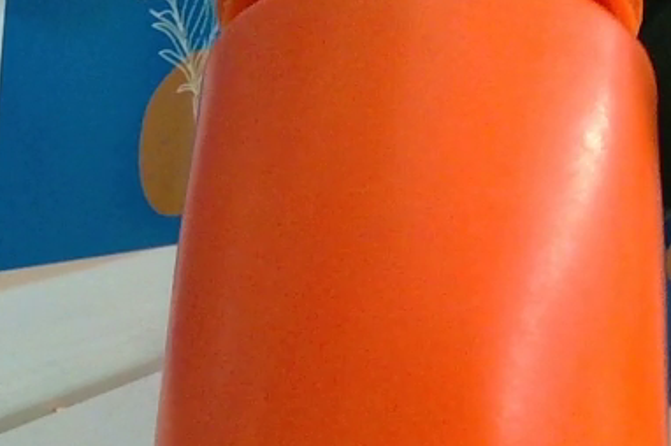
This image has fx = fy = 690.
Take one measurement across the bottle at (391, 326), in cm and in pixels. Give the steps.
Real size ≈ 4.8 cm
Endpoints: (169, 326), (664, 326)
Size in pixels = 664 - 169 = 495 px
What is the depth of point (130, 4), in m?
0.539
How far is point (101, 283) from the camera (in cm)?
61.3
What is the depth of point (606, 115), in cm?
6.4
